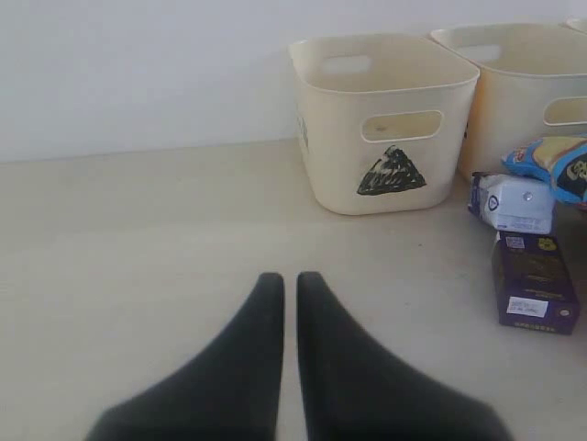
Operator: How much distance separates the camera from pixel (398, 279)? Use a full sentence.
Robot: As far as I can tell, pixel (398, 279) is 0.404 metres from the camera.
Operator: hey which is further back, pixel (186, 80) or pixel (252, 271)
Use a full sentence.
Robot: Between pixel (186, 80) and pixel (252, 271), the one lying at greater depth is pixel (186, 80).
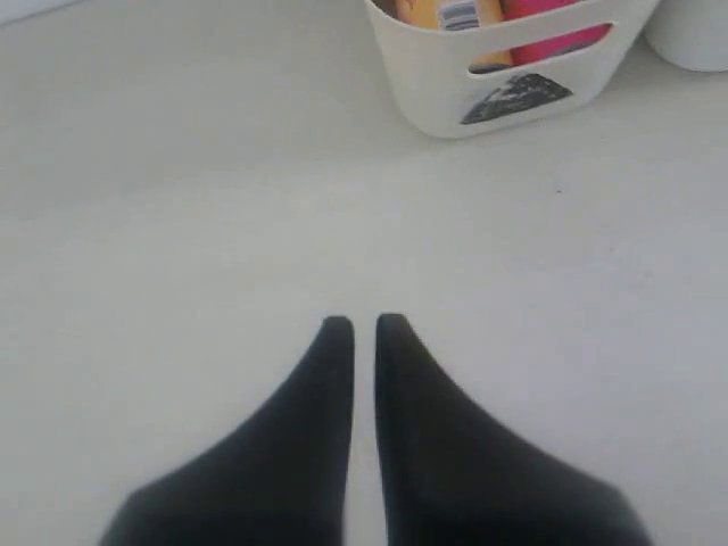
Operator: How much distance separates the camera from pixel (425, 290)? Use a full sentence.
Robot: As far as I can tell, pixel (425, 290) is 0.397 metres from the camera.
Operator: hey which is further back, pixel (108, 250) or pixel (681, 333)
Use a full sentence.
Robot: Between pixel (108, 250) and pixel (681, 333), the one lying at greater depth is pixel (108, 250).
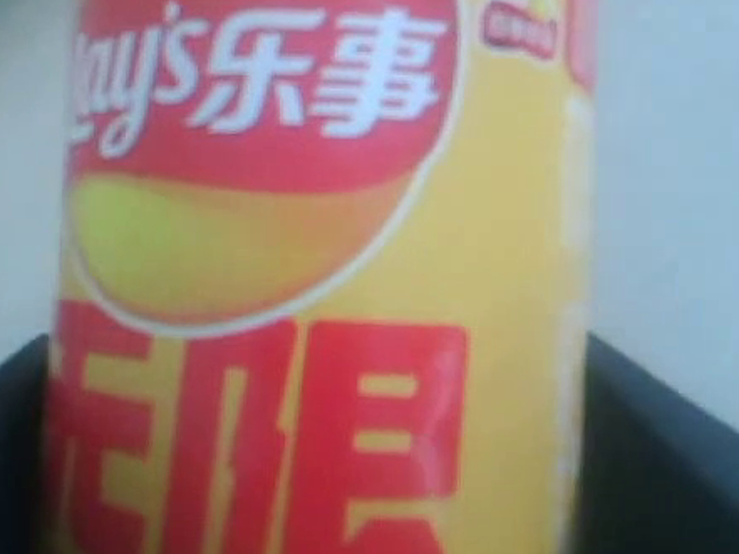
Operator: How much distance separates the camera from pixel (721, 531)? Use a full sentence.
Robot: As far as I can tell, pixel (721, 531) is 0.080 metres from the camera.
